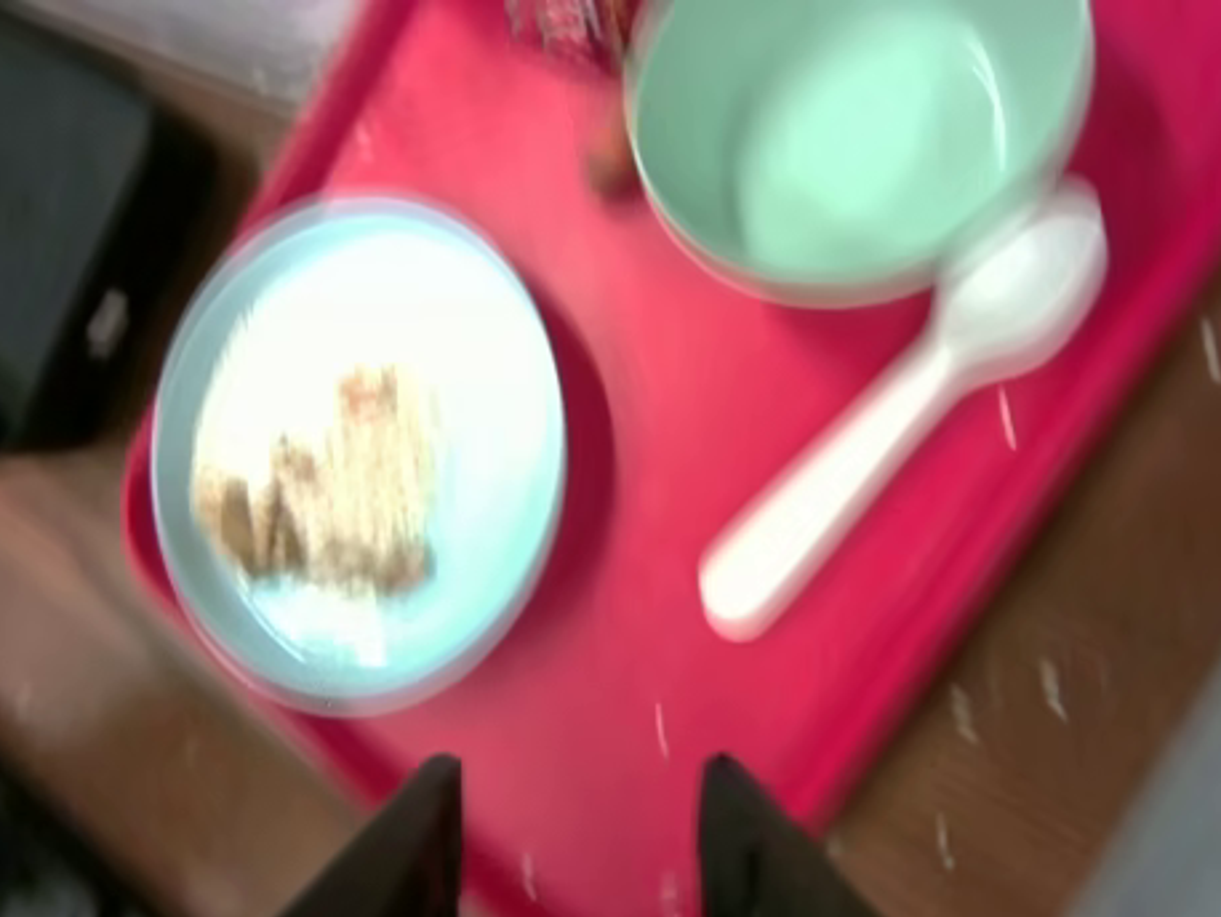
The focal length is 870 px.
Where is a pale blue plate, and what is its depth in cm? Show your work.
Pixel: (390, 283)
Endpoints: (358, 201), (358, 713)
Size in pixels = 713 − 201 = 512 px
Actual size ≈ 18.9 cm
Distance = focal length × actual size / size in pixels = 870 × 18.9 / 512 = 32.1 cm
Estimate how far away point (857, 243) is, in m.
0.271
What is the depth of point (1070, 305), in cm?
24.2
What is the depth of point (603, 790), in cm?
29.3
